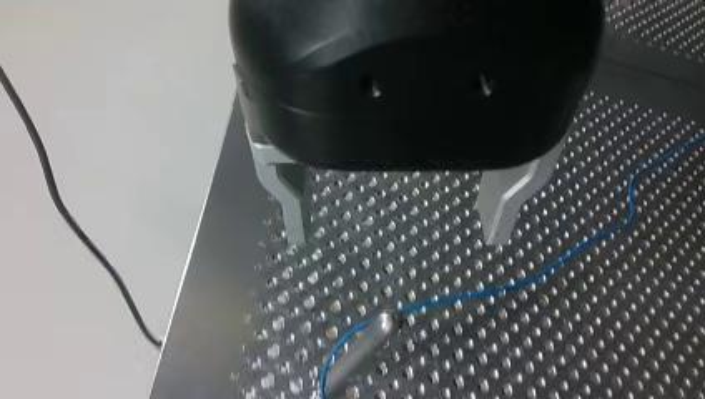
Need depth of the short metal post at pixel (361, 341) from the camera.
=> approximately 249 millimetres
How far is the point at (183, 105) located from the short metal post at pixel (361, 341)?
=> approximately 929 millimetres
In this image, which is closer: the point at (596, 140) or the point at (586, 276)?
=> the point at (586, 276)
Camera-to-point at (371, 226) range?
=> approximately 429 millimetres
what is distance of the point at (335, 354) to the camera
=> approximately 366 millimetres
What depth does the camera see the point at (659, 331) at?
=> approximately 453 millimetres
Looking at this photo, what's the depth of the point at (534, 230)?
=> approximately 473 millimetres
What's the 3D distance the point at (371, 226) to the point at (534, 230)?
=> approximately 159 millimetres
